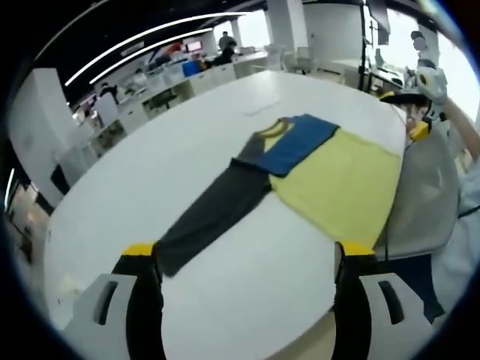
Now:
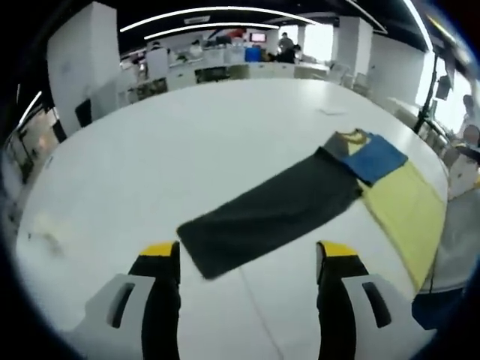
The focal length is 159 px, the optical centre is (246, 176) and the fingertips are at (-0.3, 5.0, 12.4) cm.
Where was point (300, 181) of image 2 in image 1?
[217, 194]
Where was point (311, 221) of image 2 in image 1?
[226, 224]
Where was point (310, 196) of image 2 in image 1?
[225, 204]
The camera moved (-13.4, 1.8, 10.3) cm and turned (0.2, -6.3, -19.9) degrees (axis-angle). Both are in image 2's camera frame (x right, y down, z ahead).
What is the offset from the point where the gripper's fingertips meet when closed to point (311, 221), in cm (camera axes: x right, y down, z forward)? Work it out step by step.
In image 1: (226, 224)
Lens distortion: too large to triangulate
Depth ≈ 21.3 cm
Right of the camera ≈ 9.5 cm
Down from the camera ≈ 6.7 cm
Offset = (right, down, depth) − fingertips = (9.5, 6.7, 21.3) − (-0.3, 5.0, 12.4) = (9.8, 1.7, 8.9) cm
If I closed now, would that point be between the fingertips? no
